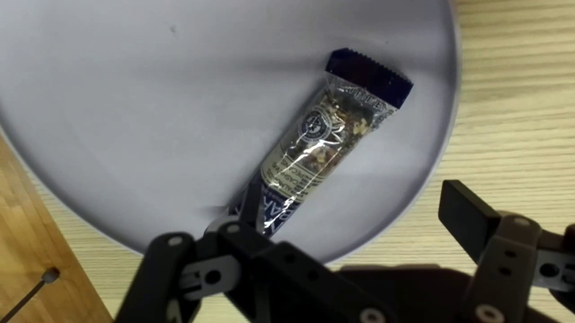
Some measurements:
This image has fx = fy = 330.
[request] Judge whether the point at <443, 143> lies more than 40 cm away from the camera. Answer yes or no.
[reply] No
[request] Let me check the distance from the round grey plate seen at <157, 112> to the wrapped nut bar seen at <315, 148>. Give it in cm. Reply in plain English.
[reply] The distance is about 9.9 cm.
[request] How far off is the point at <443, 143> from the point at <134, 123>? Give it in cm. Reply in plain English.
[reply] Around 18.1 cm.
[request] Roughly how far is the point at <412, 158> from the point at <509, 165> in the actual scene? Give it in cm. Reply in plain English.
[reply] Somewhere around 6.0 cm.
